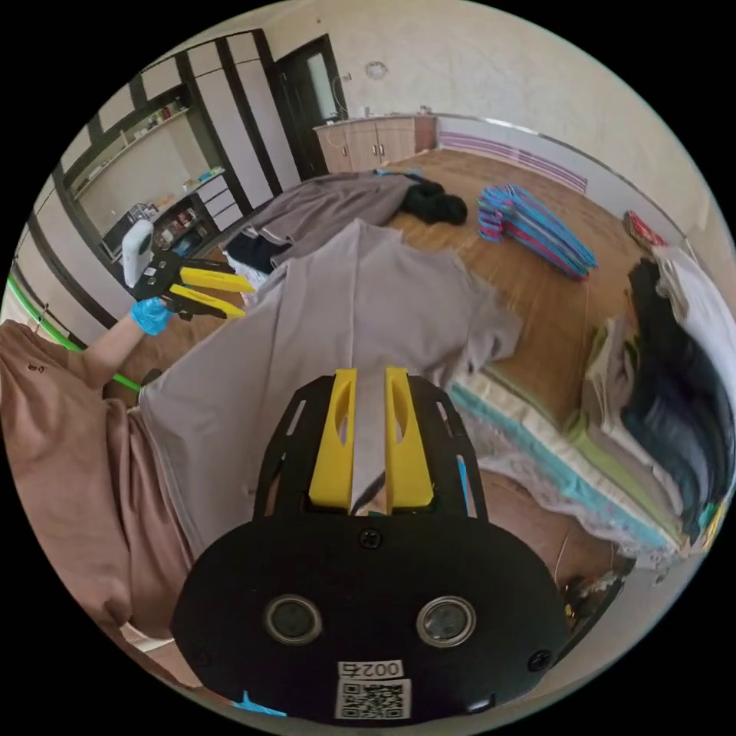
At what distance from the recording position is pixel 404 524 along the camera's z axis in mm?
48

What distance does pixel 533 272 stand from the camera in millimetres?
497

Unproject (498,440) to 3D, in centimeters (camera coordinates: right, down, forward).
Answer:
(30.2, 16.2, 43.9)

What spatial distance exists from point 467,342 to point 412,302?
0.509 feet

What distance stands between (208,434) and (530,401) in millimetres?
614

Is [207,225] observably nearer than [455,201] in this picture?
No

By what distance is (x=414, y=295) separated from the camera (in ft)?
1.531

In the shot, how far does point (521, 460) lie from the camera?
418 mm

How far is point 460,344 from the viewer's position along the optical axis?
388 millimetres

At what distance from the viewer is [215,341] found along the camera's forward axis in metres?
0.429

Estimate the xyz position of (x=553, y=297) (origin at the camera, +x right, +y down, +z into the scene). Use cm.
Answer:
(51.3, -20.8, 45.1)

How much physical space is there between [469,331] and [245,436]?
45.0 centimetres

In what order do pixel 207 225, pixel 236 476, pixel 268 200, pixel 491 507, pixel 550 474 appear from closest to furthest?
pixel 236 476 → pixel 550 474 → pixel 491 507 → pixel 207 225 → pixel 268 200

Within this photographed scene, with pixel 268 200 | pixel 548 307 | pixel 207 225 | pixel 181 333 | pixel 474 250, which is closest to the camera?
pixel 548 307

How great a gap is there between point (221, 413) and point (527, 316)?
2.285 feet

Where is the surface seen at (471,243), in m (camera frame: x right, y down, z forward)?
(0.321, -0.408, 0.567)

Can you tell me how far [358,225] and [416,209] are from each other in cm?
25.9

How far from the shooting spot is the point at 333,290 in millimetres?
494

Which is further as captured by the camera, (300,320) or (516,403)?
(300,320)

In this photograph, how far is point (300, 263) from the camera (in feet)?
1.711

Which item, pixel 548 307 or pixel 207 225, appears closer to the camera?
pixel 548 307

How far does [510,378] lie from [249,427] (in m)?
0.497

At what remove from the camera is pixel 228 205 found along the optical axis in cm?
223.9
